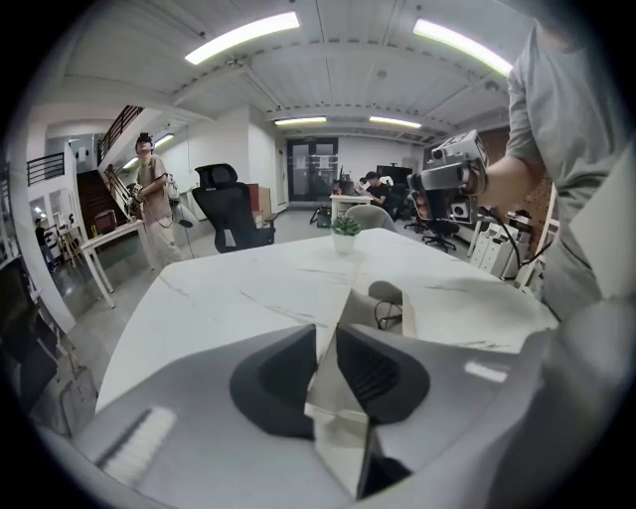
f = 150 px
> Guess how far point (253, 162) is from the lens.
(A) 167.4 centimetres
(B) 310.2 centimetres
B
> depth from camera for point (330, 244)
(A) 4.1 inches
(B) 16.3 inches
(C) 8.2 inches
B
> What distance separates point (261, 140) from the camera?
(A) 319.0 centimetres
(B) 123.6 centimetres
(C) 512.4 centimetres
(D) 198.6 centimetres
A
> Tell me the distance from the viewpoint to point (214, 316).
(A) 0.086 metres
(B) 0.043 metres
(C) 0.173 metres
C
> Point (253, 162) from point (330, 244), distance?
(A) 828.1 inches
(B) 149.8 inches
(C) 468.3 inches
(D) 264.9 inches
B
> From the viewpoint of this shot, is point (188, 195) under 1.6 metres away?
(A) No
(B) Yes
A
